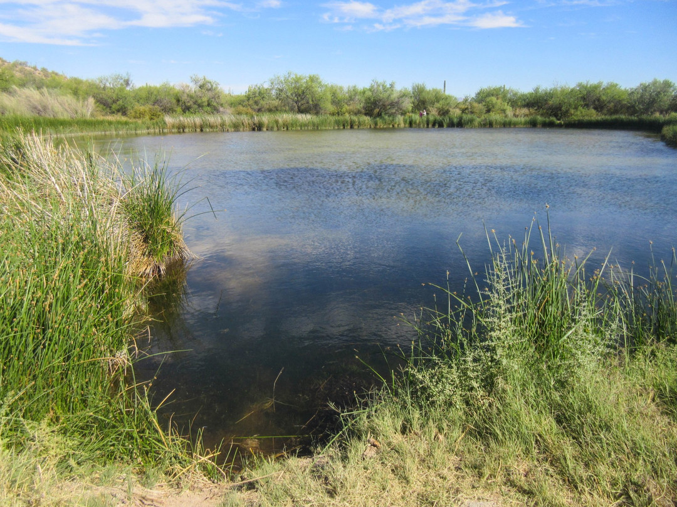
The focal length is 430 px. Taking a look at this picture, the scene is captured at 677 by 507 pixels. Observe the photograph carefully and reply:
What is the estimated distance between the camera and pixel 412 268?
5543 millimetres

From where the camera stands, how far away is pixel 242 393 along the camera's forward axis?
3381mm

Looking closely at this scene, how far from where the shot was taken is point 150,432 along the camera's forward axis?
2.44 meters

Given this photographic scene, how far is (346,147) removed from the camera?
18969 mm

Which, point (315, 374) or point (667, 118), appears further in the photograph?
point (667, 118)

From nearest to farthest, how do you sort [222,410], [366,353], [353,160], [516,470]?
1. [516,470]
2. [222,410]
3. [366,353]
4. [353,160]

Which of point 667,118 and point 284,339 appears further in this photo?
point 667,118

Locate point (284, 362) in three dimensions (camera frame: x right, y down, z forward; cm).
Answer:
(-48, 95, 374)

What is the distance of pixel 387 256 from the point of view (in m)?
6.02

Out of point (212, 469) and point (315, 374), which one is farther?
point (315, 374)

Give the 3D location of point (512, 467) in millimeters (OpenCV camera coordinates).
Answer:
(825, 1016, 2021)

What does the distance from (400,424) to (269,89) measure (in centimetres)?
4860

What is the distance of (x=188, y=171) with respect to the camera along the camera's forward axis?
41.6ft

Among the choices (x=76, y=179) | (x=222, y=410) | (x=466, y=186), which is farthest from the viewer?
(x=466, y=186)

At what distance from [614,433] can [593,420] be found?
0.10m

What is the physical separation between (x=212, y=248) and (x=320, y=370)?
365 cm

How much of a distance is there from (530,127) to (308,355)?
3604 centimetres

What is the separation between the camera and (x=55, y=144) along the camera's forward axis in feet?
49.0

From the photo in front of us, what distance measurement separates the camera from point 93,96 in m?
48.5

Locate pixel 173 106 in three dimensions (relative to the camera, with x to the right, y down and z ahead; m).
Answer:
(-16.44, -14.63, 42.41)

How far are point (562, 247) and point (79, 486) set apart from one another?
6.06 m

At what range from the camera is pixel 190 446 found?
282cm

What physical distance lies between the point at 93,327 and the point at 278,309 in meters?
2.11
